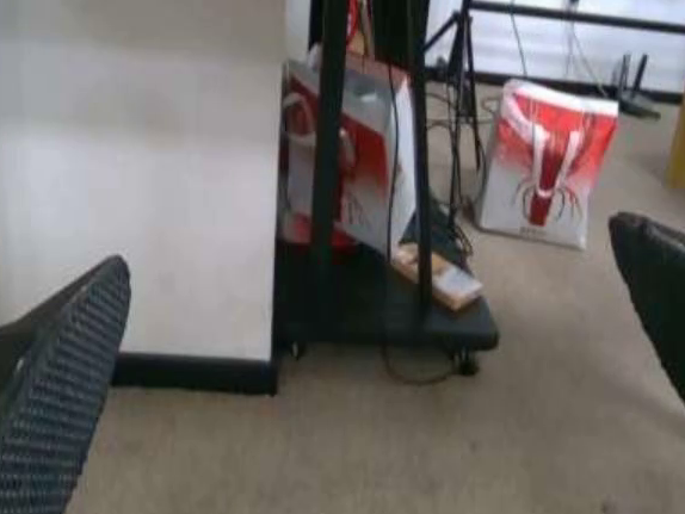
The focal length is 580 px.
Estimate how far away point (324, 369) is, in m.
1.054
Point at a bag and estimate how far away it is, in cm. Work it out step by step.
Pixel: (550, 136)
Edges: (488, 151), (596, 175)
Apparent span = √((596 - 488)² + (175 - 151)²) = 111 px
Physical span ≈ 27.5 cm
Distance from the camera = focal length · physical span / apparent span = 580 · 27.5 / 111 = 143.7 cm
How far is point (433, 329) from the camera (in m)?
1.055
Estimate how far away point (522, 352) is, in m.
1.163
